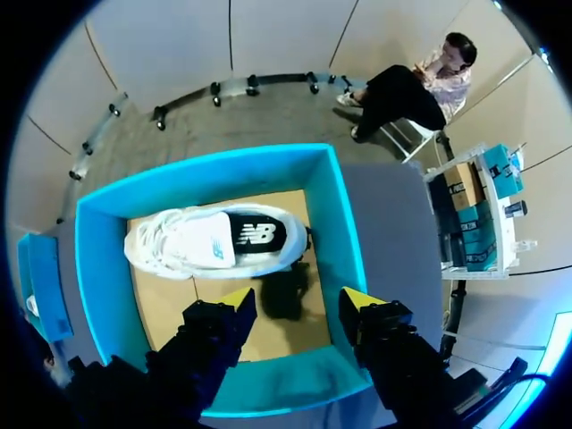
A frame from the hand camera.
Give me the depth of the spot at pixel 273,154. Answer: Roughly 19.1 cm
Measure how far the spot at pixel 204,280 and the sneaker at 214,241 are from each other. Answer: Roughly 12.3 cm
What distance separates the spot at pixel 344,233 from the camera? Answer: Roughly 19.3 cm
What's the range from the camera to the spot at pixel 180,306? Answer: Roughly 24.9 cm
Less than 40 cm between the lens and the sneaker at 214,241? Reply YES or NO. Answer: YES
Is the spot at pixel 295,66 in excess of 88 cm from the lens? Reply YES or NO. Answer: YES
